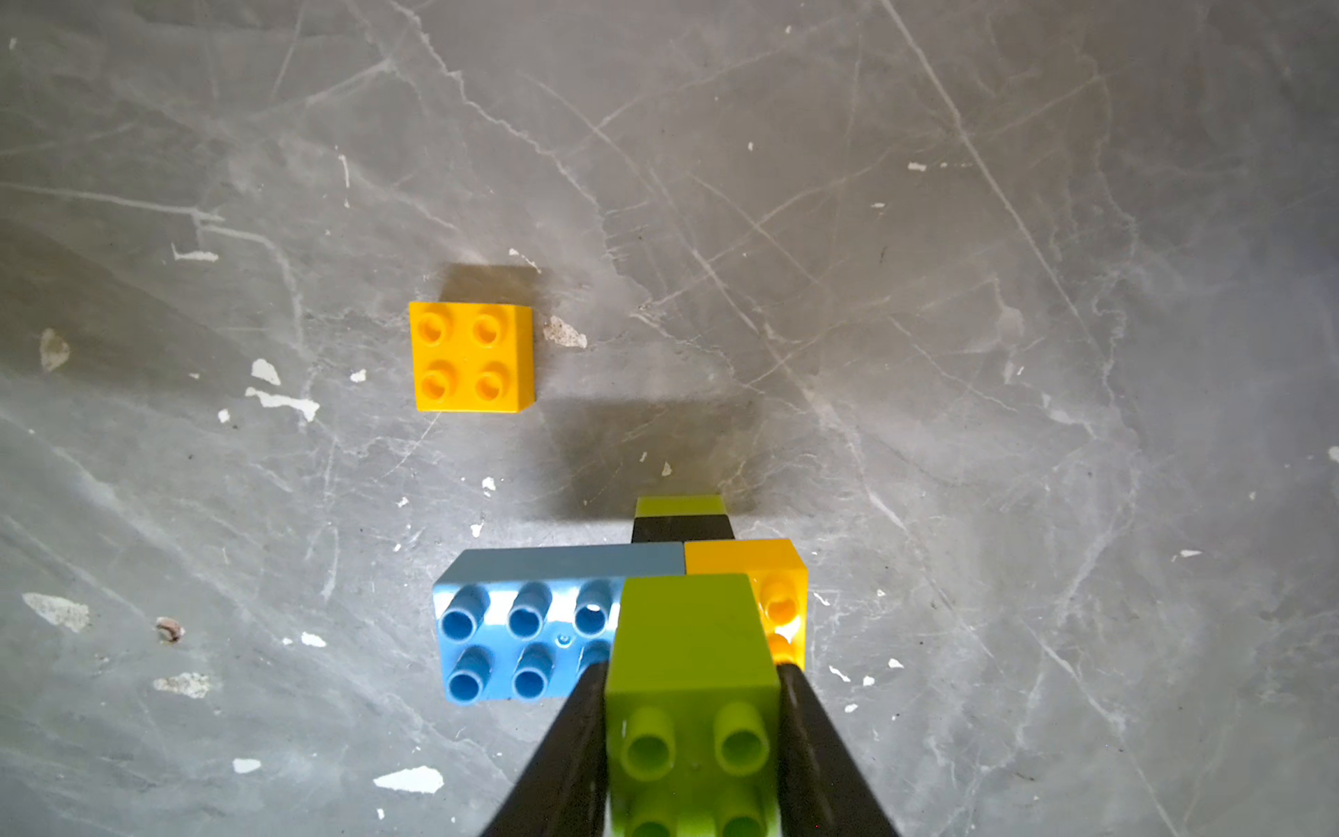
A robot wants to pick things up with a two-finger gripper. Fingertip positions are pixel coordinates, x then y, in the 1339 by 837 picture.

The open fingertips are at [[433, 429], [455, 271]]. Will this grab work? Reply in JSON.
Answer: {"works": true}

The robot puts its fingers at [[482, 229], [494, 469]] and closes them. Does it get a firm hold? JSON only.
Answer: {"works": true}

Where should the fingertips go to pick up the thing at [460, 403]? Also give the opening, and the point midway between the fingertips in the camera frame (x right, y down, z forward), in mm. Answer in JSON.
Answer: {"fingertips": [[400, 353], [564, 359]], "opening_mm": 55, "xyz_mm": [-69, -20, 159]}

